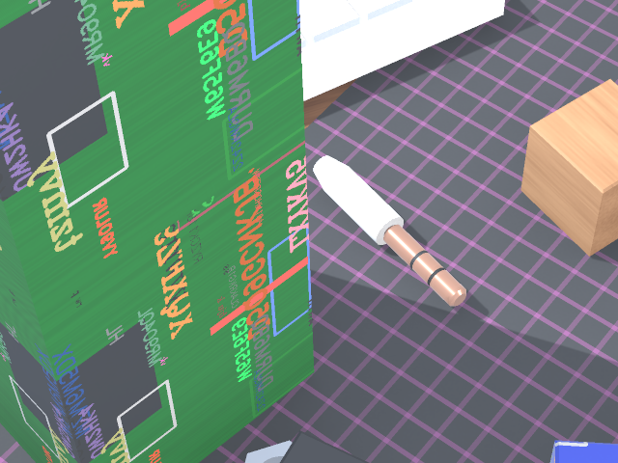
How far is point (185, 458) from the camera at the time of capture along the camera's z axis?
0.38 m

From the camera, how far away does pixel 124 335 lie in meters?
0.32

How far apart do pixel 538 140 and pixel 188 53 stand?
0.16 meters

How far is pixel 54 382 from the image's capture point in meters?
0.32

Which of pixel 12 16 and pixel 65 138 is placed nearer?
pixel 12 16

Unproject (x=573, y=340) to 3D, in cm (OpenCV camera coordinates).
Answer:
(7.1, 3.0, 40.8)

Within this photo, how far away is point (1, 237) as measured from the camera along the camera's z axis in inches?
11.16

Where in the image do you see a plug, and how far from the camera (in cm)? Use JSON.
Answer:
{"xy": [384, 226], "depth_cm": 42.2}

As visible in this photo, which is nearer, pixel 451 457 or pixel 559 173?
pixel 451 457

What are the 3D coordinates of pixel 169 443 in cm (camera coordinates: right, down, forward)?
(-3.4, 5.2, 37.0)

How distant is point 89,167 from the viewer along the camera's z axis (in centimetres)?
28.0

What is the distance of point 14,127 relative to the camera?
258mm

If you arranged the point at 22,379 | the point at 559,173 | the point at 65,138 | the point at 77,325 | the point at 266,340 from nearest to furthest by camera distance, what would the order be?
the point at 65,138
the point at 77,325
the point at 22,379
the point at 266,340
the point at 559,173

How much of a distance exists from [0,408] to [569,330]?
0.15m

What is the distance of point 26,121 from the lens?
0.851 feet

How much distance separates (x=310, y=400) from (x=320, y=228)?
0.06m

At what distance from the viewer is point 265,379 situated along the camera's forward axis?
0.39 metres

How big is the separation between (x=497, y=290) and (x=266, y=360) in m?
0.08
